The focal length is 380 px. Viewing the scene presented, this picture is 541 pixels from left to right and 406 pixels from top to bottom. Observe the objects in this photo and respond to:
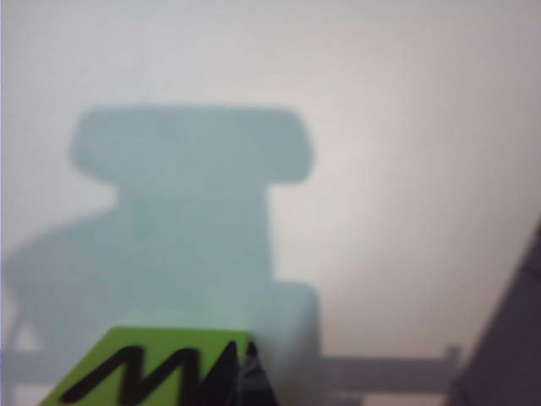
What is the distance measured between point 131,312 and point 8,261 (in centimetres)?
4.9

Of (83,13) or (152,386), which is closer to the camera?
(152,386)

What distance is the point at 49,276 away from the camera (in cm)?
14.3

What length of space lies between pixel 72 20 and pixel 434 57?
4.88 inches

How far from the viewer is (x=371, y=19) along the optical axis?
13.1cm

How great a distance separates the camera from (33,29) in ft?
0.43

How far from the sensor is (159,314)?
14.4cm

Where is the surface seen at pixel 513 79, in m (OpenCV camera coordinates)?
(0.081, -0.043, 0.133)

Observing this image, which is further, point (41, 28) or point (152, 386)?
point (41, 28)

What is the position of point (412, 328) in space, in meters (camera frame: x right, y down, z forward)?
(0.050, 0.046, 0.144)

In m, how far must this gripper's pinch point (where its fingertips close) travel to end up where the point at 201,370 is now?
0.03

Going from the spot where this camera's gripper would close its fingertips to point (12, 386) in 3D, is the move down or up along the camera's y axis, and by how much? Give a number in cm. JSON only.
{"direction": "down", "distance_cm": 3.4}

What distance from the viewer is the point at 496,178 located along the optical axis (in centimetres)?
13.7

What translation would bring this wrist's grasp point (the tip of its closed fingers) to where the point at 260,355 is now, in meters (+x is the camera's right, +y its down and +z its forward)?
(0.003, 0.020, 0.051)

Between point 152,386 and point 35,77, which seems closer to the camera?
point 152,386

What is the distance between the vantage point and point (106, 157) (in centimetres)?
13.7

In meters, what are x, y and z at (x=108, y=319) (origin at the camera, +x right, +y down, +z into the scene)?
(-0.063, 0.043, 0.145)

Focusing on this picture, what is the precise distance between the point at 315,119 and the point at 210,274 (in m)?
0.07

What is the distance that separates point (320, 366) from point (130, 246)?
0.08 metres

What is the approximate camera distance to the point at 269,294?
14.3 centimetres

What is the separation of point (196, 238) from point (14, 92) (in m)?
0.08

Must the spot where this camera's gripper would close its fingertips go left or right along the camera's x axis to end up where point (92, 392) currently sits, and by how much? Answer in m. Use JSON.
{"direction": "left", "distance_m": 0.042}

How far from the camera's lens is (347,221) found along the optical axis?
13.9cm

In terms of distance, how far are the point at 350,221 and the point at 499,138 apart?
0.06m

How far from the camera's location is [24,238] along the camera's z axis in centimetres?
14.1
